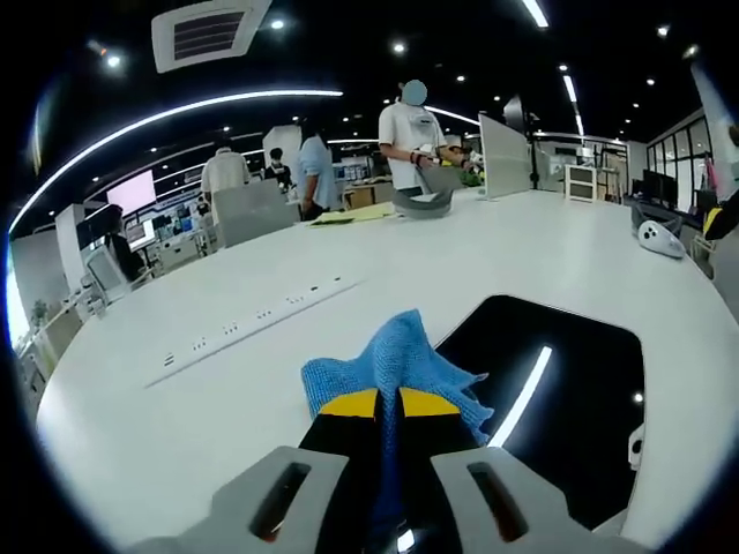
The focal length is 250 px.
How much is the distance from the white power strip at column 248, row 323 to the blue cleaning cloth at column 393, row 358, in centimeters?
18.2 cm
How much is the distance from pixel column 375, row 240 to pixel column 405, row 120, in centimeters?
120.8 cm
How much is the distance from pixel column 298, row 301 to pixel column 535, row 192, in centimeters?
149.3 cm
